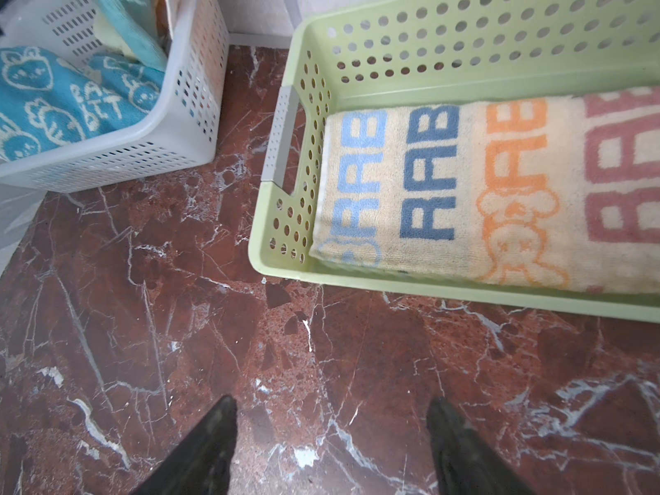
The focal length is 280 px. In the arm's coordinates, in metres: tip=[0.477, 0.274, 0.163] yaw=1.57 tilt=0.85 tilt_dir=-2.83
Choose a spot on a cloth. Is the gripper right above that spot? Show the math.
Cloth: at (571, 193)
Going straight down, the gripper lands at: (387, 373)
Error right in the picture ≈ 0.141 m
Error up in the picture ≈ 0.114 m
Picture right, in the arm's axes = (cos(yaw), sin(yaw)) = (cos(1.57), sin(1.57)) = (0.001, 1.000)
Picture up, in the arm's axes = (-sin(yaw), cos(yaw)) = (-1.000, 0.001)
Move = error right × picture right + error up × picture up = 0.141 × (0.001, 1.000) + 0.114 × (-1.000, 0.001) = (-0.114, 0.141) m
Target = tip + move = (0.477, 0.274) + (-0.114, 0.141) = (0.363, 0.415) m
Distance to move = √((-0.114)² + 0.141²) = 0.181 m
Lined up (within 0.02 m)? 0.181 ≥ 0.02, so no
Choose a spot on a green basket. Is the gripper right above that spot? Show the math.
Green basket: at (403, 52)
Going straight down, the gripper lands at: (387, 373)
Error right in the picture ≈ 0.041 m
Error up in the picture ≈ 0.252 m
Picture right, in the arm's axes = (cos(yaw), sin(yaw)) = (cos(1.57), sin(1.57)) = (0.001, 1.000)
Picture up, in the arm's axes = (-sin(yaw), cos(yaw)) = (-1.000, 0.001)
Move = error right × picture right + error up × picture up = 0.041 × (0.001, 1.000) + 0.252 × (-1.000, 0.001) = (-0.252, 0.041) m
Target = tip + move = (0.477, 0.274) + (-0.252, 0.041) = (0.225, 0.315) m
Distance to move = √((-0.252)² + 0.041²) = 0.255 m
Lined up (within 0.02 m)? 0.255 ≥ 0.02, so no
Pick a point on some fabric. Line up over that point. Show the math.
Fabric: at (139, 38)
Going straight down, the gripper lands at: (387, 373)
Error right in the picture ≈ -0.211 m
Error up in the picture ≈ 0.300 m
Picture right, in the arm's axes = (cos(yaw), sin(yaw)) = (cos(1.57), sin(1.57)) = (0.001, 1.000)
Picture up, in the arm's axes = (-sin(yaw), cos(yaw)) = (-1.000, 0.001)
Move = error right × picture right + error up × picture up = -0.211 × (0.001, 1.000) + 0.300 × (-1.000, 0.001) = (-0.300, -0.211) m
Target = tip + move = (0.477, 0.274) + (-0.300, -0.211) = (0.177, 0.063) m
Distance to move = √((-0.300)² + (-0.211)²) = 0.367 m
Already lined up (within 0.02 m)? 0.367 ≥ 0.02, so no
